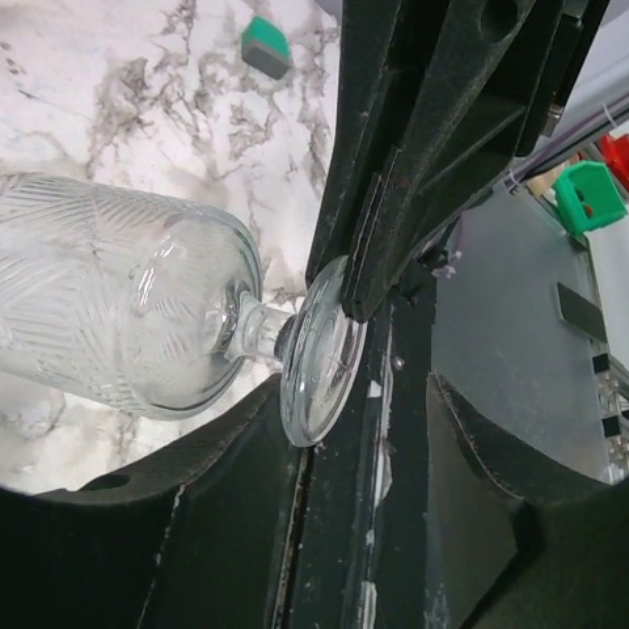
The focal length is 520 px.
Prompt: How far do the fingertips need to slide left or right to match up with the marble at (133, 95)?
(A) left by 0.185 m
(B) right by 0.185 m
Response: A

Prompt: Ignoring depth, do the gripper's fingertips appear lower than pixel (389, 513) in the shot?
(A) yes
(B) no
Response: B

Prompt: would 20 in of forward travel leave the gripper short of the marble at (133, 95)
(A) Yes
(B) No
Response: B

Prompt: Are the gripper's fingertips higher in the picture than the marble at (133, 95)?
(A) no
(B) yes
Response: A

